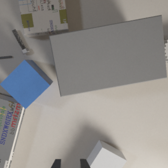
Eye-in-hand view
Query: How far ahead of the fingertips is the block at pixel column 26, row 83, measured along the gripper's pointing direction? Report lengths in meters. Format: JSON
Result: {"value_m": 0.079}
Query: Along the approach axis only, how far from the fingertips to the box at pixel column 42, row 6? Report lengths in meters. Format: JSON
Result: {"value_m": 0.101}
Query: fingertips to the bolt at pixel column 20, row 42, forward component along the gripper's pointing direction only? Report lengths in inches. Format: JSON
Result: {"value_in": 4.6}
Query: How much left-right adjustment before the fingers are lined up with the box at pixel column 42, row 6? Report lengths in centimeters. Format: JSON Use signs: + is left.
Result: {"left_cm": 3.4}
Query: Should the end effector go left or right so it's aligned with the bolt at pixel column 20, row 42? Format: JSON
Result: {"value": "left"}
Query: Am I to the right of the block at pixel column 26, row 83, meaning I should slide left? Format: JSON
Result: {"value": true}
